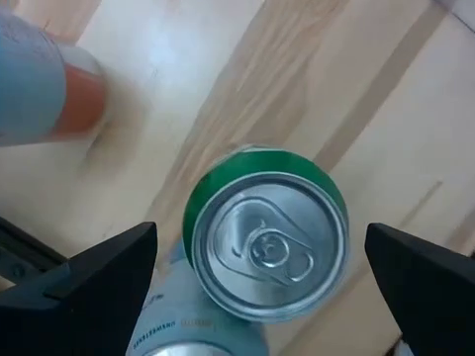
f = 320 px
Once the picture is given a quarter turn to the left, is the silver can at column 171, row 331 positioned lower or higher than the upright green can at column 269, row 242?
lower
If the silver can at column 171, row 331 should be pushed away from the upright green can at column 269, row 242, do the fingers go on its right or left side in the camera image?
right
